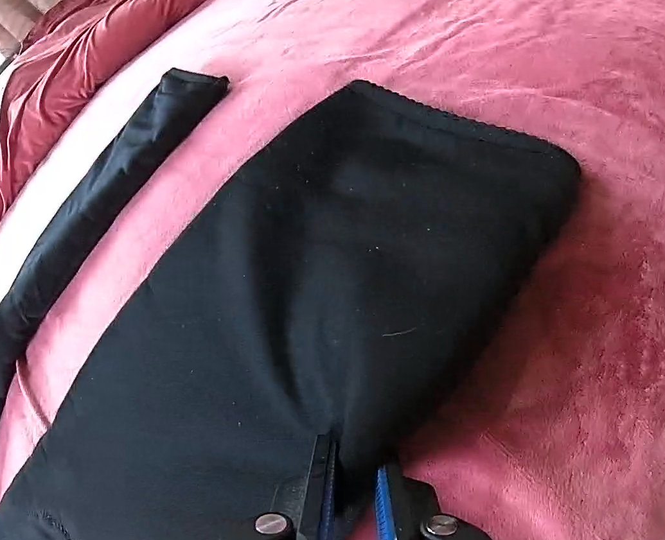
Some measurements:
- Ranking point (x=44, y=411) and point (x=522, y=177) by distance from the camera, which comes out farther?
- Point (x=44, y=411).
- Ranking point (x=565, y=241) and point (x=45, y=347) by distance from the camera, which comes out farther?
- Point (x=45, y=347).
- Ranking point (x=582, y=193) and point (x=602, y=367) by distance from the camera, which comes out farther?
- Point (x=582, y=193).
- What's the depth to point (x=422, y=368), in metres?
- 0.116 m.
- How far is point (x=44, y=411) to point (x=522, y=177), in metres?
- 0.330 m.
